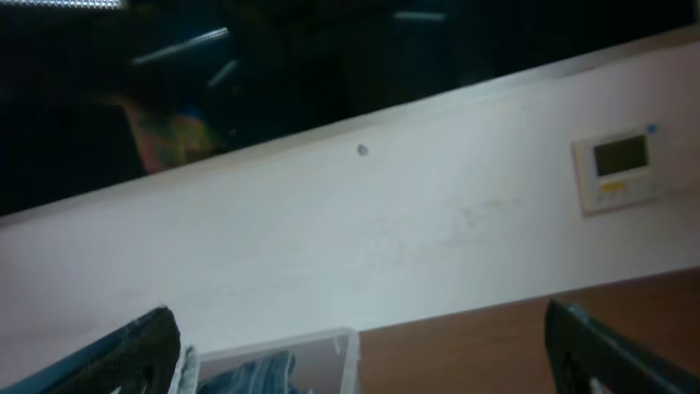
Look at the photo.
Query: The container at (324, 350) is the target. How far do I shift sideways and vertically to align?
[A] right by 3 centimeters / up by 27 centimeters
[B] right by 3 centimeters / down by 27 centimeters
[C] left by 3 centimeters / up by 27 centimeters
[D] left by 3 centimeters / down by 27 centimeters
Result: [D]
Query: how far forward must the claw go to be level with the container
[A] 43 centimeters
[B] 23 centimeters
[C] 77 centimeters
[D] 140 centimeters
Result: [B]
